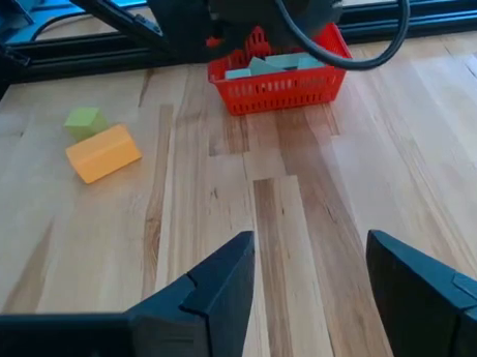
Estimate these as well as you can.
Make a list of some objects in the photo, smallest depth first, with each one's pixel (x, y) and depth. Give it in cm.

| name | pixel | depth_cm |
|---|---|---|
| orange block | [95, 157] | 32.7 |
| light green block | [83, 123] | 35.5 |
| red plastic basket | [320, 85] | 37.4 |
| light green block | [235, 73] | 39.3 |
| light green block | [307, 62] | 40.7 |
| light green block | [258, 66] | 40.9 |
| light green block | [288, 61] | 42.5 |

